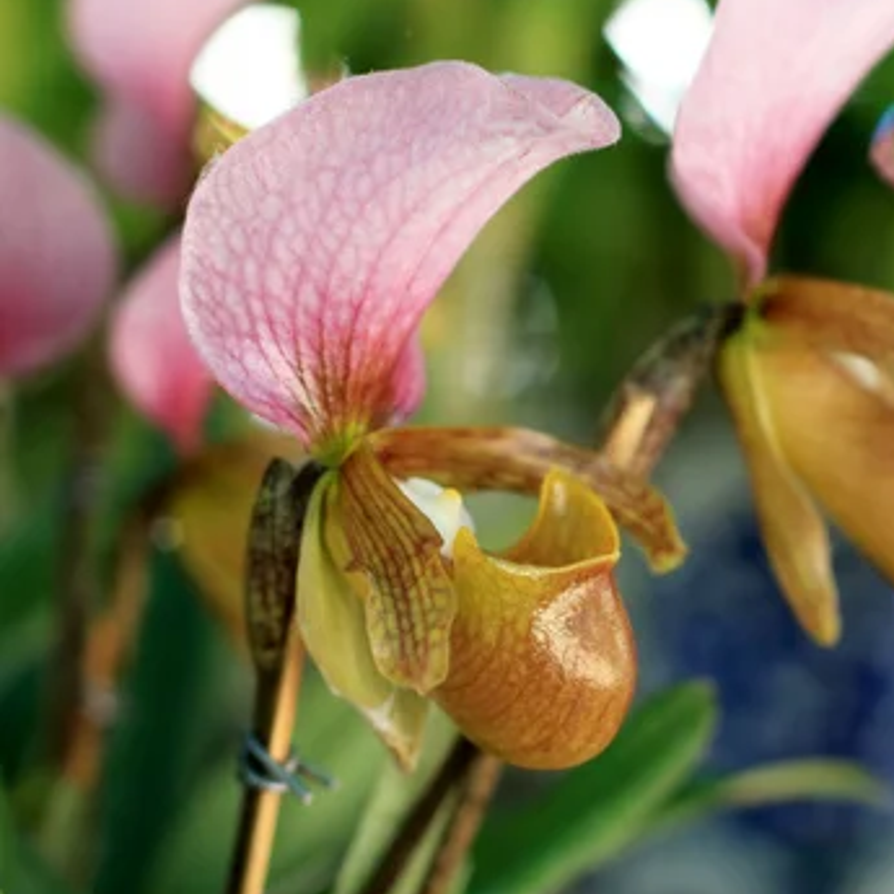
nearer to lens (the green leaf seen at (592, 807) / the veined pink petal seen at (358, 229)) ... The veined pink petal
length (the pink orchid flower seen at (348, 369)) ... 7.3 centimeters
